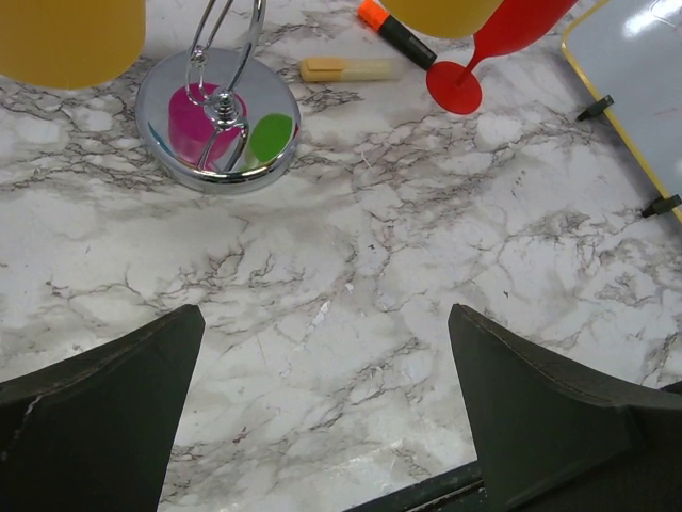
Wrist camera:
Q1. Suppose the wrist-camera picture is spun 180 degrees. Of the marker located at [394, 32] or the marble located at [410, 210], which ends up closer to the image's bottom?
A1. the marker

Q2. From the camera's view, if the gripper moved a little rightward, would the space between it and the marble located at [410, 210] get smaller or larger?
A2. smaller

